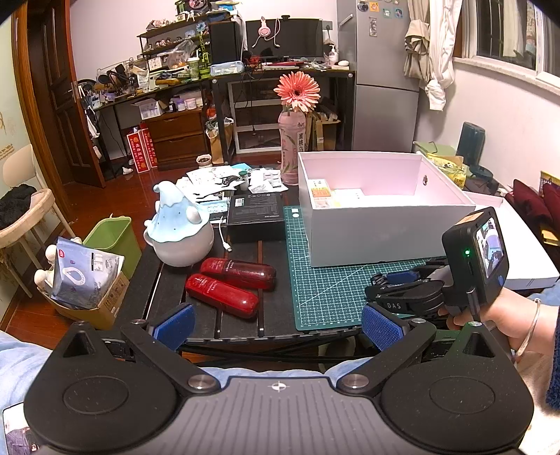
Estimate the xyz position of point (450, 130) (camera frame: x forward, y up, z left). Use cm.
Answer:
(133.9, 75.9, -113.6)

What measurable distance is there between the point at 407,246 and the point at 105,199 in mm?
2153

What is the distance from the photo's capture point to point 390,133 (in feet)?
5.60

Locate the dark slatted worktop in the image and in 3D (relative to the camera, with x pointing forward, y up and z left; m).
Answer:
[245,326], at (0.346, -0.112, 0.047)

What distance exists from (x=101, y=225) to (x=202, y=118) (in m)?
1.17

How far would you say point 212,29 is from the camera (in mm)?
1282

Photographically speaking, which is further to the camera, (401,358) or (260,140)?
(260,140)

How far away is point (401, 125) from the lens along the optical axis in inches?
65.38

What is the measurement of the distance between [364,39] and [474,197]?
1417mm

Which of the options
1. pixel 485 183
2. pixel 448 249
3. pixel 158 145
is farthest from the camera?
pixel 158 145

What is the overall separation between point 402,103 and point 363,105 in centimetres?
30.7

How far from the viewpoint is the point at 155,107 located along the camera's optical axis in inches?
65.69

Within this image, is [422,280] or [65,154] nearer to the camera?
[422,280]

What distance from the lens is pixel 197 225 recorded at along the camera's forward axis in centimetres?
39.6

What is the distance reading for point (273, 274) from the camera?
1.274 feet

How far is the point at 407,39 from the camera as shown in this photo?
1079mm

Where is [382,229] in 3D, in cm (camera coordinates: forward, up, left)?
(37.0, 2.3, -15.4)

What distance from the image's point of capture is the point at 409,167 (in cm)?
52.1
